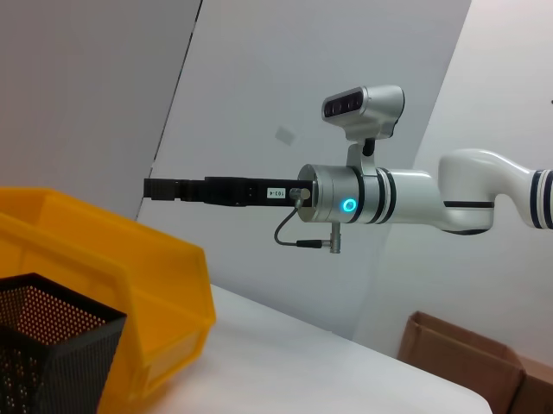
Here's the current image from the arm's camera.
How far back from the lens is the spot at pixel (120, 64)? Reply in plain English.
Answer:
Its depth is about 70.4 cm.
How far back from the lens is the spot at pixel (34, 28)? Reply in plain English.
Answer:
Its depth is about 54.4 cm.
How far back from the lens is the spot at pixel (188, 256)? Reply in plain English.
Answer:
Its depth is about 50.1 cm.
